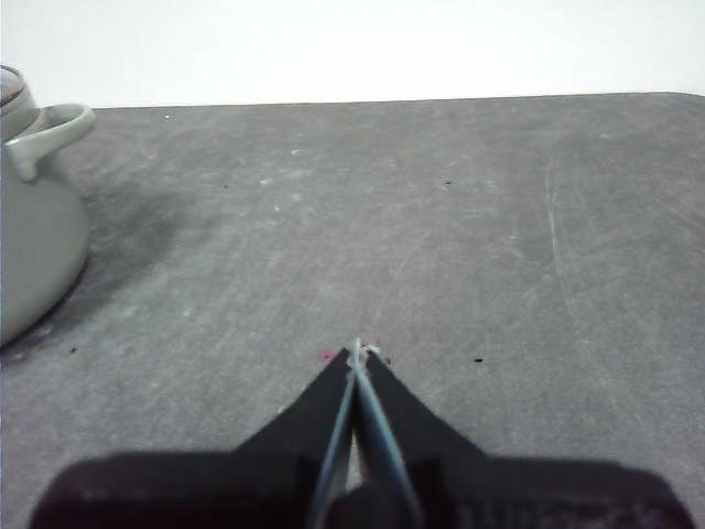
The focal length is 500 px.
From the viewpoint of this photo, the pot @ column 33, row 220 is 29.8 centimeters away.
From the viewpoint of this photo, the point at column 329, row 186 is 49.0 centimeters away.
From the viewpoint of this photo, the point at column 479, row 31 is 65.9 centimeters away.
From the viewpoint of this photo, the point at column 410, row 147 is 56.9 centimeters away.
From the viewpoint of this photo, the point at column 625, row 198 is 44.1 centimeters away.
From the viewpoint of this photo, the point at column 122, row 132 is 64.6 centimeters away.
